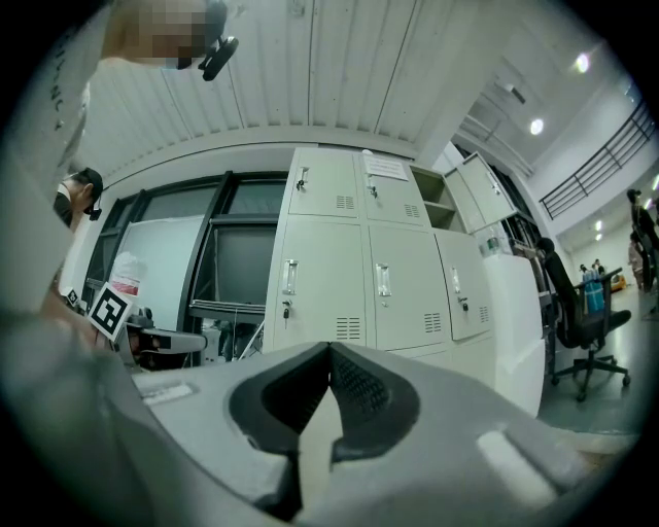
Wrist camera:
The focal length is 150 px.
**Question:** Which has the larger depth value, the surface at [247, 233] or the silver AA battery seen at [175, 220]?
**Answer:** no silver AA battery in this image

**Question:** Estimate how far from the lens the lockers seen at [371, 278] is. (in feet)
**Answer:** 1.6 feet

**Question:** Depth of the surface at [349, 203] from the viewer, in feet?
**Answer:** 1.9 feet

